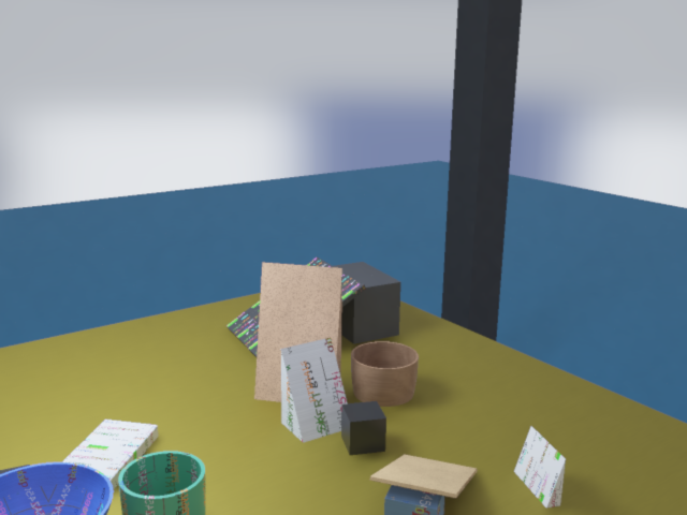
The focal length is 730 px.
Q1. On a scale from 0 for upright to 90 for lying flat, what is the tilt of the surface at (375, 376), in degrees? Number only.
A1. 1

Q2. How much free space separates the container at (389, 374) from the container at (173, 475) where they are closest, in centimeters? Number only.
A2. 29

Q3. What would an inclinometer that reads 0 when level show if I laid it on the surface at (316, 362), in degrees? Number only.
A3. 61

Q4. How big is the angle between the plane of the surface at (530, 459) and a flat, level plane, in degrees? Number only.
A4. 74

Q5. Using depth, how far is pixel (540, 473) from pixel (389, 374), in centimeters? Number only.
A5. 24

